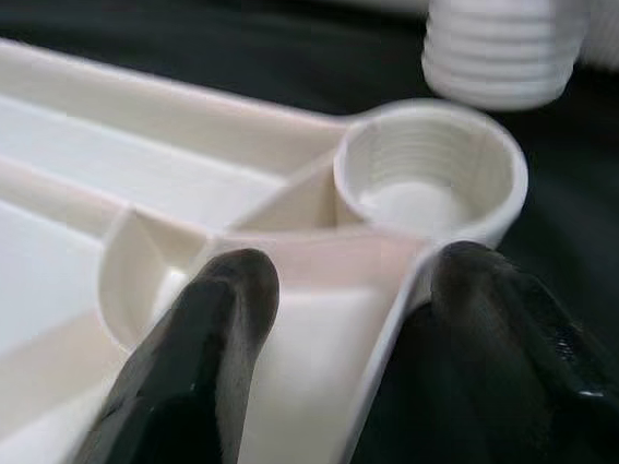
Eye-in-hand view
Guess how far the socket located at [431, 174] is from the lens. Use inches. 6.7
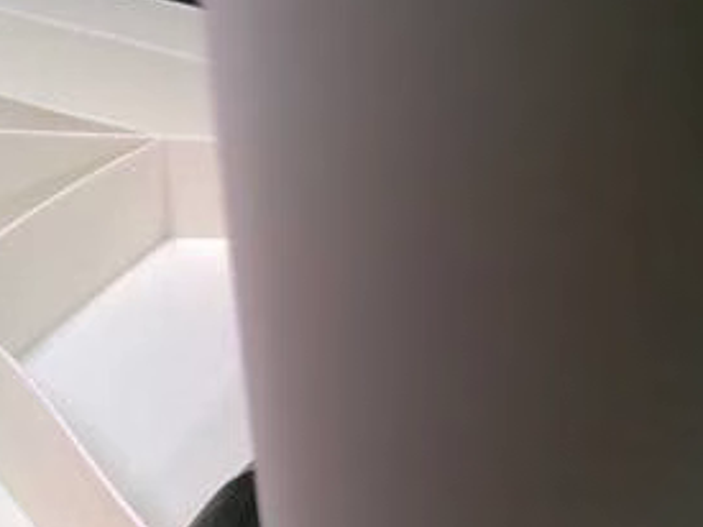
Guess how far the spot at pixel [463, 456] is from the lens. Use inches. 2.0
